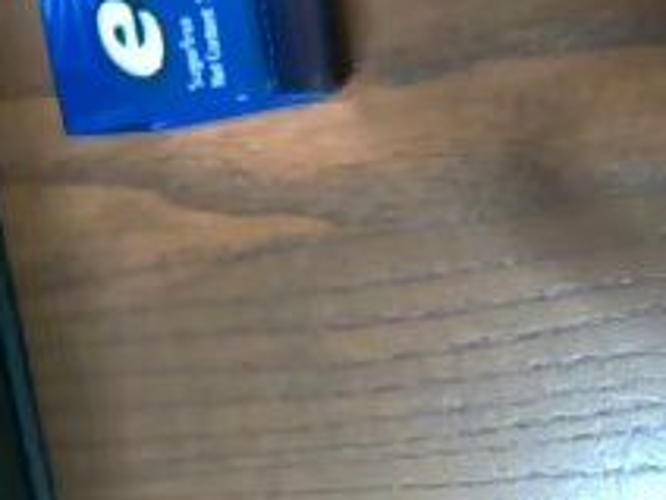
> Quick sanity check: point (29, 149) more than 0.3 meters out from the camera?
no
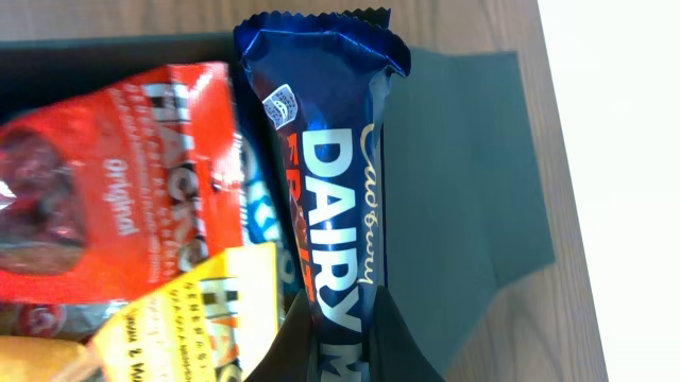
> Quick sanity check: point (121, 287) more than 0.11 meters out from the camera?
yes
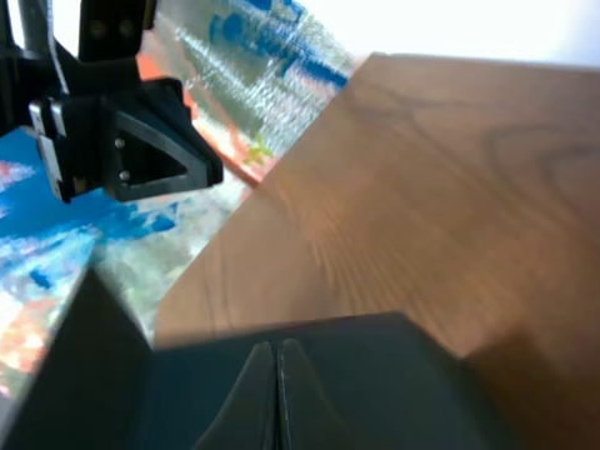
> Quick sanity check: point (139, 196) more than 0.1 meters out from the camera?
yes
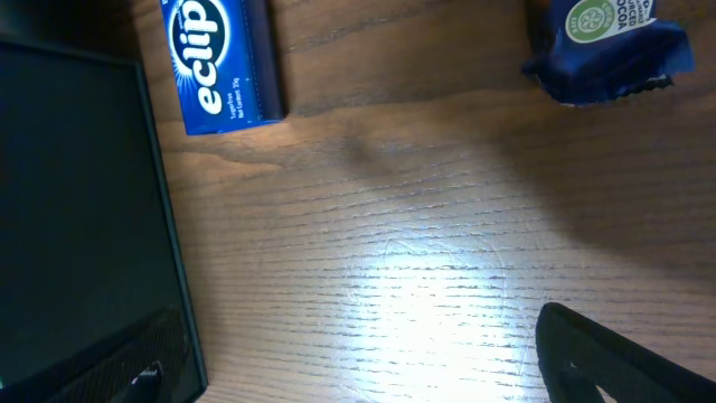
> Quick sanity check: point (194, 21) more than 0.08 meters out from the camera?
yes
